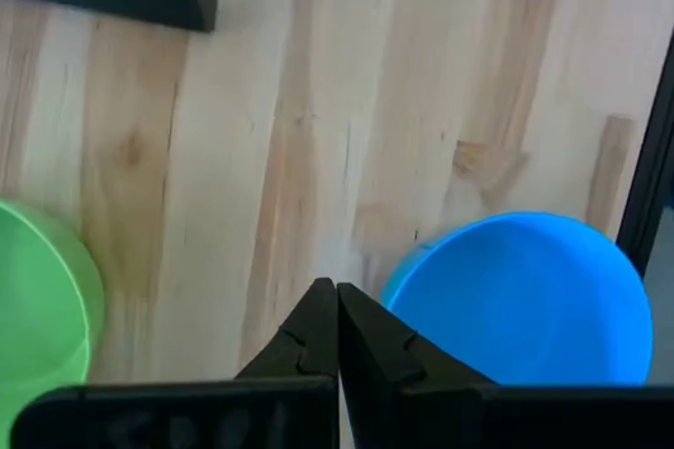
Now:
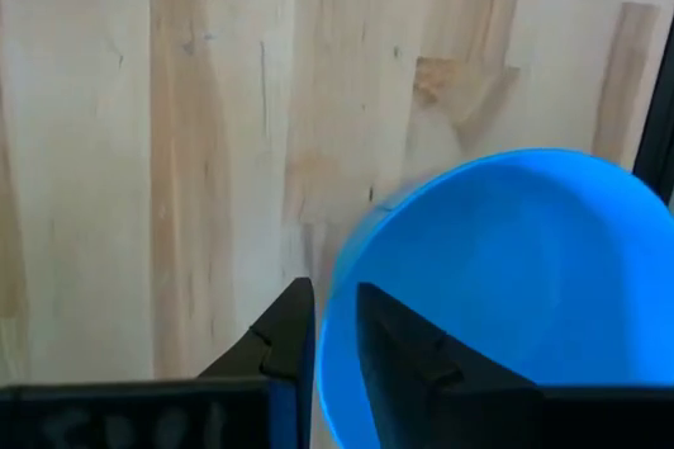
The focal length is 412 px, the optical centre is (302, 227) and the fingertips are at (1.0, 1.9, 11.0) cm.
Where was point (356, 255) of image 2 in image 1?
[402, 280]
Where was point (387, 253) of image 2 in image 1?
[424, 280]
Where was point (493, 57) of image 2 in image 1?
[512, 144]
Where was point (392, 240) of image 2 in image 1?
[429, 271]
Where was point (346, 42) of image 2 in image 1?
[408, 126]
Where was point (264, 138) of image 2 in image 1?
[342, 190]
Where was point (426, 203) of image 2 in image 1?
[456, 246]
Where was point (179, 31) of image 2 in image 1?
[294, 110]
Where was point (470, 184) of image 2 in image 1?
[489, 234]
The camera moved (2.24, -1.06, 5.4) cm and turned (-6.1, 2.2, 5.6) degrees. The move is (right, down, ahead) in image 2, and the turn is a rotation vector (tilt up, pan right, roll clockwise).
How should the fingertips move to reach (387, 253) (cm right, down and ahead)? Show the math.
Match in image 1: (424, 280)
Lens distortion: small
Corrected for the turn = (424, 280) rotated by (6.1, -2.2, -5.6) degrees = (409, 224)
Shift in y = 224 − 253 = -29 px
Pixels from centre = 224 − 227 = -3 px
Depth = (focal length × move down − pixels from centre × move ahead) / shift = (412 × (-1.06) − (-3) × 5.4) / (-29) = (-436.72 − (-16.2)) / (-29) = -420.52 / (-29) = 14.5 cm
Right of the camera = (x − centre x) × depth / focal length = (387 − 302) × 14.5 / 412 = 3.0 cm
Down from the camera = (y − centre y) × depth / focal length = (253 − 227) × 14.5 / 412 = 0.9 cm
Offset = (right, down, depth) − fingertips = (3.0, 0.9, 14.5) − (1.0, 1.9, 11.0) = (2.0, -1.0, 3.5) cm
Would the fingertips close on that exact spot? no
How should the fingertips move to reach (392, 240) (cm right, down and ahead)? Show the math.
Match in image 1: (429, 271)
Lens distortion: small
Corrected for the turn = (429, 271) rotated by (6.1, -2.2, -5.6) degrees = (413, 215)
Shift in y = 215 − 240 = -25 px
Pixels from centre = 215 − 227 = -12 px
Depth = (focal length × move down − pixels from centre × move ahead) / shift = (412 × (-1.06) − (-12) × 5.4) / (-25) = (-436.72 − (-64.8)) / (-25) = -371.92 / (-25) = 14.9 cm
Right of the camera = (x − centre x) × depth / focal length = (392 − 302) × 14.9 / 412 = 3.3 cm
Down from the camera = (y − centre y) × depth / focal length = (240 − 227) × 14.9 / 412 = 0.5 cm
Offset = (right, down, depth) − fingertips = (3.3, 0.5, 14.9) − (1.0, 1.9, 11.0) = (2.3, -1.4, 3.9) cm
Would the fingertips close on that exact spot? no
